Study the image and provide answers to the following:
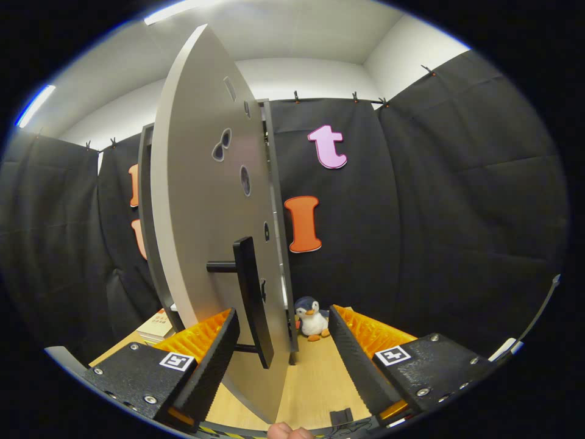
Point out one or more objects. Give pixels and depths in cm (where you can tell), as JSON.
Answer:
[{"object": "small plush penguin", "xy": [311, 318], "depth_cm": 62.7}, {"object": "grey shoe cabinet door", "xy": [206, 201]}, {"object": "wooden floor", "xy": [309, 384]}]

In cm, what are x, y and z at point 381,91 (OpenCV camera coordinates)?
(59.7, -95.5, 93.6)

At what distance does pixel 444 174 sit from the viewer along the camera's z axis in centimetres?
65.9

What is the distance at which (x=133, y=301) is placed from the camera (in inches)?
32.05

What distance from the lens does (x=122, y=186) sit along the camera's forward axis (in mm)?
839

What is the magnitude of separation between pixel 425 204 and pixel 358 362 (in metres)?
0.918

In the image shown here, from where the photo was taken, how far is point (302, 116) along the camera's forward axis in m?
0.890

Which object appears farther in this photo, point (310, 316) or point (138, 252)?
point (138, 252)

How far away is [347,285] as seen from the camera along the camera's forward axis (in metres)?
0.865

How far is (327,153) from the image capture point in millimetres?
877

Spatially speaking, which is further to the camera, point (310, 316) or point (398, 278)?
point (398, 278)

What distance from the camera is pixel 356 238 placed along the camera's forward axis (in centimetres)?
86.7

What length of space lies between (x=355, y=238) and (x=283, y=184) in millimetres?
422

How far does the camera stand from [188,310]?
11.1cm

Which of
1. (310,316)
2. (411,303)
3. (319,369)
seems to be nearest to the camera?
(319,369)

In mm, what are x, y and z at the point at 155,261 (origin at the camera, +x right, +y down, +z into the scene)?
(-359, 125, 423)

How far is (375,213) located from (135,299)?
143.3 centimetres

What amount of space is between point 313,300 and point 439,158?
2.845ft
